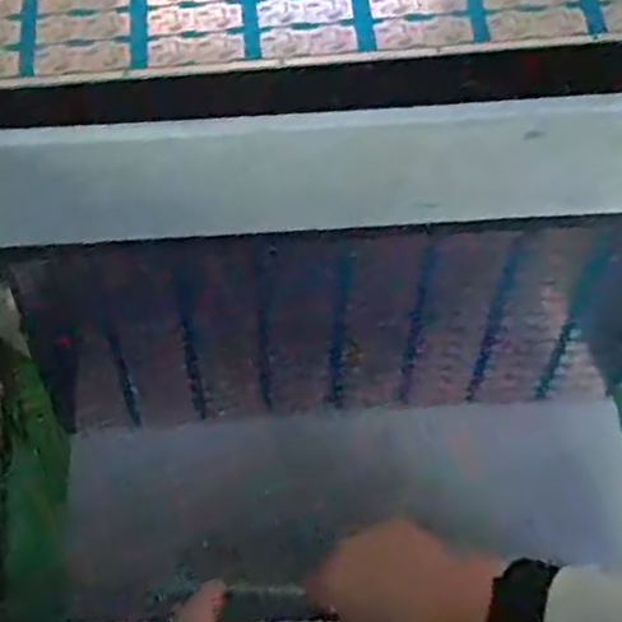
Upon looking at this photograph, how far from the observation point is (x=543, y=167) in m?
0.648

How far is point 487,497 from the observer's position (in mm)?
962

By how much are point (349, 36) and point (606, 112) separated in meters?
0.170

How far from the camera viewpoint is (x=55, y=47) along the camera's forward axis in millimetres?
508

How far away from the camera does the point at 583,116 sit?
0.536 meters

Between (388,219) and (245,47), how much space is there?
0.255m

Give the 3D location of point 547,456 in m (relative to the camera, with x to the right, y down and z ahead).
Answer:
(0.246, 0.145, 0.946)

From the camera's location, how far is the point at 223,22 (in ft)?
1.698

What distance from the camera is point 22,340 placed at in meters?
0.777

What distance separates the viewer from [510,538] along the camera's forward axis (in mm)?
960

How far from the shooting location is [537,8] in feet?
1.708

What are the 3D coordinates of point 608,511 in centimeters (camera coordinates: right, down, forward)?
(30.5, 19.9, 94.7)

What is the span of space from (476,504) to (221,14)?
0.638 metres

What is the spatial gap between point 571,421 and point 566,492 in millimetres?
75

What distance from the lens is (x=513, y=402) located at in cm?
93.8

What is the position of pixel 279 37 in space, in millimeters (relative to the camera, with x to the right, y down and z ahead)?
(-20, -177, 514)
